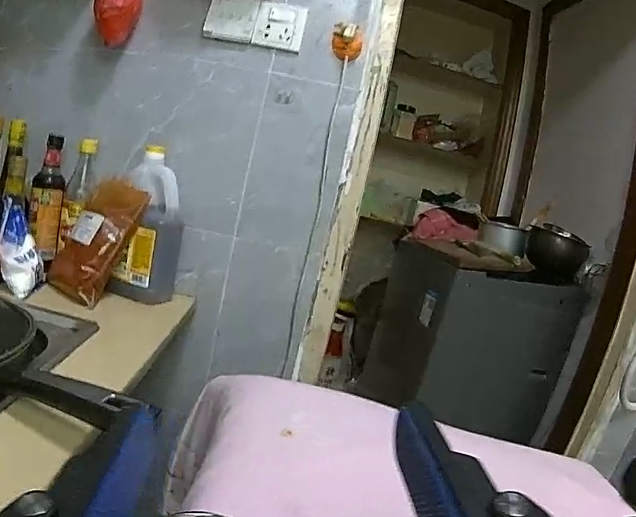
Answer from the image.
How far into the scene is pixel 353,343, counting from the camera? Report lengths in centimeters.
Around 188.9 cm.
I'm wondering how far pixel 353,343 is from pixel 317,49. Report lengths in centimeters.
Straight line: 134.1 cm.
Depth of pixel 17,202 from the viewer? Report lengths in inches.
Estimated at 26.1 in.
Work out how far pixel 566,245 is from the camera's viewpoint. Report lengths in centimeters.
The camera is 129.7 cm from pixel 566,245.
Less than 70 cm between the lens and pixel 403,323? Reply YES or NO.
NO
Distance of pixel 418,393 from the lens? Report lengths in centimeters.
I'd estimate 126.8 cm.
